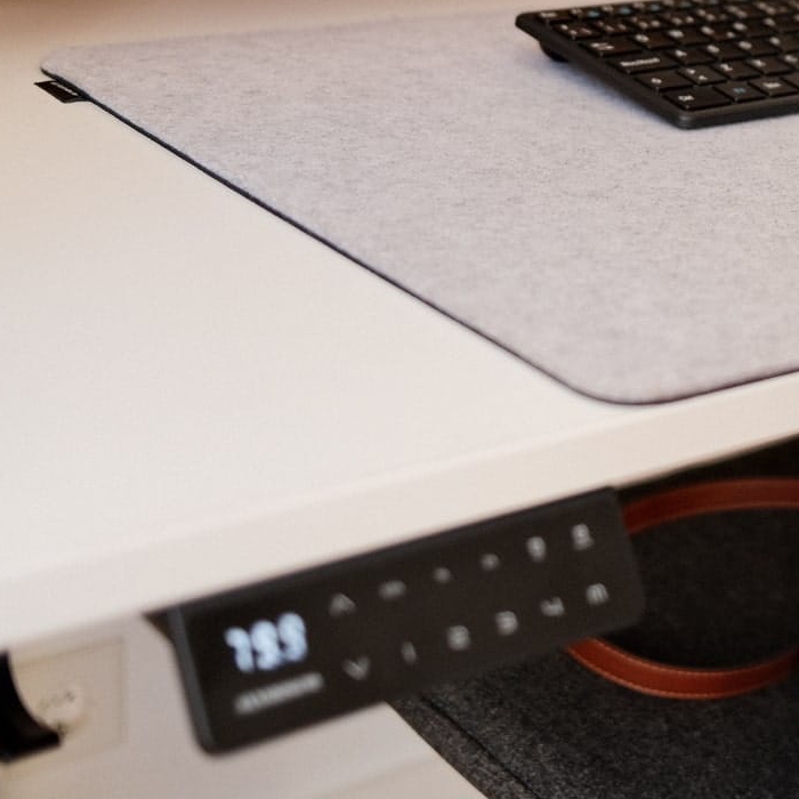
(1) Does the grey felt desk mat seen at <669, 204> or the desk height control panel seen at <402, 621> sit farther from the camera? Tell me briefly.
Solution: The grey felt desk mat is farther.
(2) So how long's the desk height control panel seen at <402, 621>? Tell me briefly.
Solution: Roughly 15.6 centimeters.
